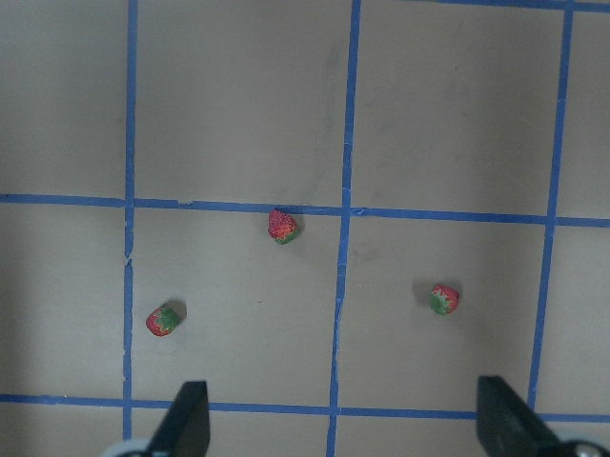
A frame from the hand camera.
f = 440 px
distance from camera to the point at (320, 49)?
About 481 mm

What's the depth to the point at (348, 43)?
About 480 mm

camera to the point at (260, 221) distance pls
About 500 mm

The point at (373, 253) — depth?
About 505 mm

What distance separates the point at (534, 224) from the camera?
About 504 mm

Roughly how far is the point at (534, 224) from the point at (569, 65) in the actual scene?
About 179 mm

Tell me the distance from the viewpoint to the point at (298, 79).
About 484 mm

